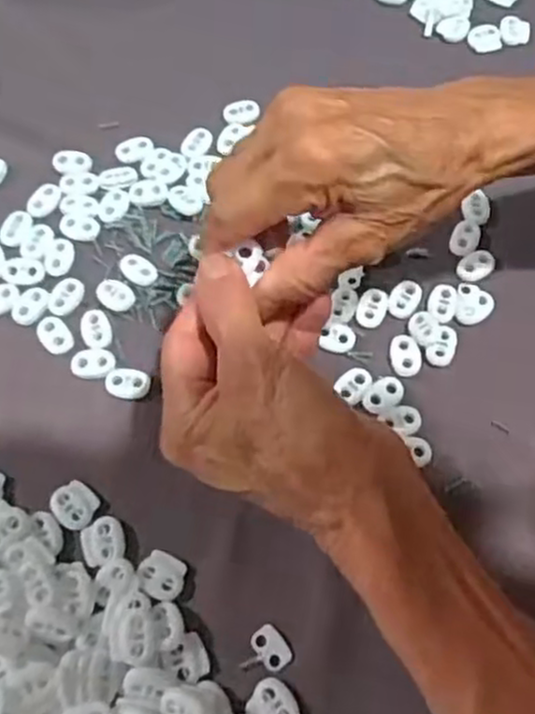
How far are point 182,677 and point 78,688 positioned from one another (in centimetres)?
4.4

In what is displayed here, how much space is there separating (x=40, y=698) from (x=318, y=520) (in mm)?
149

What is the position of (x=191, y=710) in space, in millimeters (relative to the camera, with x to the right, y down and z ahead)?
(-30, 142, 311)

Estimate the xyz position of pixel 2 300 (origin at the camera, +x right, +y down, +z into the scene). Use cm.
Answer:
(-14.0, -3.1, 39.8)

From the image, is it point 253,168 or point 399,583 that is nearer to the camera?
point 399,583

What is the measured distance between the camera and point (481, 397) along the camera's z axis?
0.38 metres

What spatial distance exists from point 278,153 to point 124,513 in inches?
7.53

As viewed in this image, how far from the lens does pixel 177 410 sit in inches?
10.90

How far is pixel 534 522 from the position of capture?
351mm

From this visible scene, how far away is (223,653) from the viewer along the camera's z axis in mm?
335

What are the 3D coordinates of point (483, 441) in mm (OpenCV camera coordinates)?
(108, 41, 367)

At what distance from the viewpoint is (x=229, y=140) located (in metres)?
0.43

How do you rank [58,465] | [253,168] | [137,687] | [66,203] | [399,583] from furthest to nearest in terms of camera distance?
[66,203] > [58,465] > [137,687] > [253,168] > [399,583]

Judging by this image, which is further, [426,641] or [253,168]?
[253,168]

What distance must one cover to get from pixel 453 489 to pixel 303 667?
106mm

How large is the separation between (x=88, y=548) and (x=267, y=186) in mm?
194

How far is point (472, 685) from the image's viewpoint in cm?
23.5

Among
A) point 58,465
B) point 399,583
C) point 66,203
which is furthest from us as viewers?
point 66,203

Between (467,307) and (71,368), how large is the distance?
210 mm

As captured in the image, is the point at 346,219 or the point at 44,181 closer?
the point at 346,219

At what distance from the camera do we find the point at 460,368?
382 millimetres

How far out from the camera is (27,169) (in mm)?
432

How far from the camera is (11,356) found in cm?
38.7
